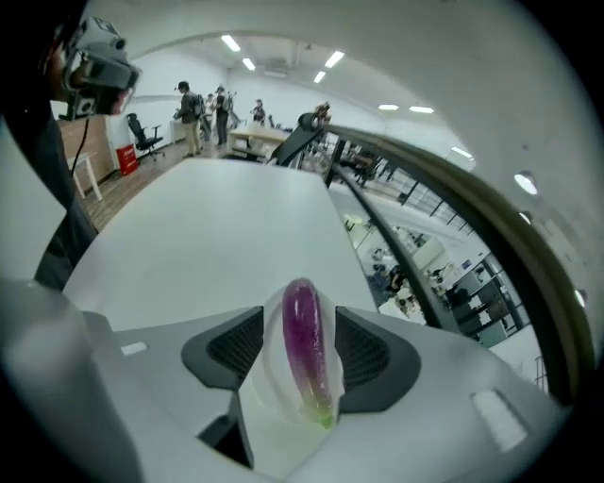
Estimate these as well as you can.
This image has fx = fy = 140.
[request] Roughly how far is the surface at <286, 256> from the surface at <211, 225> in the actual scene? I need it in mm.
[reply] Around 169 mm, point to point.
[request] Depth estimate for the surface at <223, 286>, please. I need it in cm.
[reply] It's about 19.5 cm away.
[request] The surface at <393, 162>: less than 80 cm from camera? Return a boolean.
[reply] true
